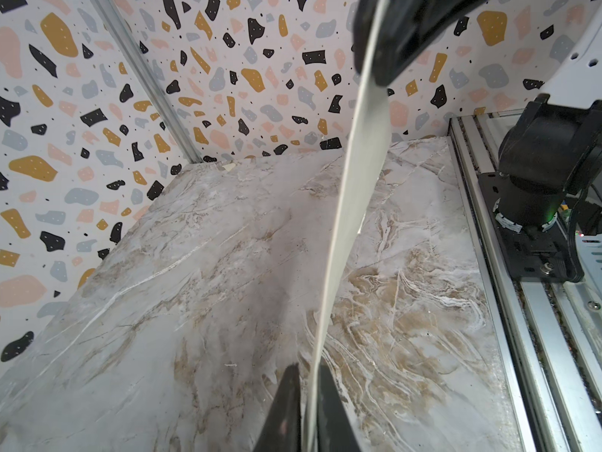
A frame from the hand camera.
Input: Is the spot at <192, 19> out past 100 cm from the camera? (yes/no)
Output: no
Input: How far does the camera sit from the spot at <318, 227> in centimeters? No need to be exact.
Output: 46 cm
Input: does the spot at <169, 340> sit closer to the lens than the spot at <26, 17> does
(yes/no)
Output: yes
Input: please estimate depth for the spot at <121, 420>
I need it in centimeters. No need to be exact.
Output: 31 cm
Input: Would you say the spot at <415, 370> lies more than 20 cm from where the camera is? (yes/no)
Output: yes
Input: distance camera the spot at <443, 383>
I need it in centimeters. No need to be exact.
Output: 25 cm
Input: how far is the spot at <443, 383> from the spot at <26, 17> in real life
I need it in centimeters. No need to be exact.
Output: 84 cm
